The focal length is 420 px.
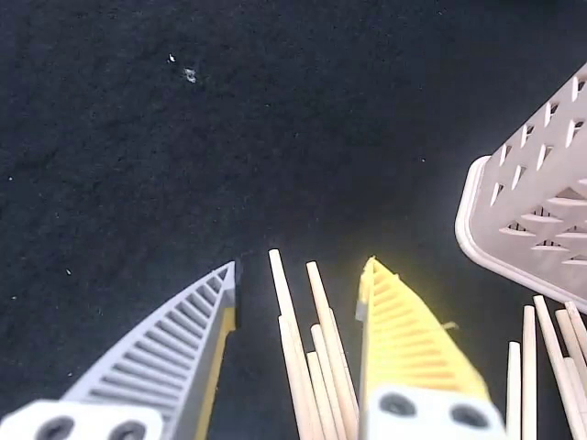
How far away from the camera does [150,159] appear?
0.694ft

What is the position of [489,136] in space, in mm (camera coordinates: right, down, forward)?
(123, -47, 251)

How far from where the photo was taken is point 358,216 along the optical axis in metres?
0.21

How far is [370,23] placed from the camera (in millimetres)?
282

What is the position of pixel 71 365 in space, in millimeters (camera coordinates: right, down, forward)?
(-83, 60, 165)

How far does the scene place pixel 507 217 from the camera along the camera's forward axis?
0.603ft

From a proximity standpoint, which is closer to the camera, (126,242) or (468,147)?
(126,242)

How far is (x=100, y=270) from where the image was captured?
0.18 meters

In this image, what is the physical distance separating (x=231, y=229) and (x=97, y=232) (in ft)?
0.20

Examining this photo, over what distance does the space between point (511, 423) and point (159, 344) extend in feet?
0.54

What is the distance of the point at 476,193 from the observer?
22.0 cm

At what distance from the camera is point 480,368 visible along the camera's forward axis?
0.19 meters

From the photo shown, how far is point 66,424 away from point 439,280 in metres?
0.18

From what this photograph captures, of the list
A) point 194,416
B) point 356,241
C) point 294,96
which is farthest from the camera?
point 294,96

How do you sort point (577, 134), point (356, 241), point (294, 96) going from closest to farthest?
point (577, 134)
point (356, 241)
point (294, 96)

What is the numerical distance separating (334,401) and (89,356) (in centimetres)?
9.9

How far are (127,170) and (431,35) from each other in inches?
8.62

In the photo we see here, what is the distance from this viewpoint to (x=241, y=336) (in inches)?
7.05

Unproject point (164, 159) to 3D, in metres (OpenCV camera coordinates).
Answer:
(-0.061, -0.028, 0.213)

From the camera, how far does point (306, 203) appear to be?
0.698ft

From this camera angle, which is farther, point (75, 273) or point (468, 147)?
point (468, 147)

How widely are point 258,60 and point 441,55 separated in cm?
12.3

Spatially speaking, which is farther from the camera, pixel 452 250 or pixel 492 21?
pixel 492 21
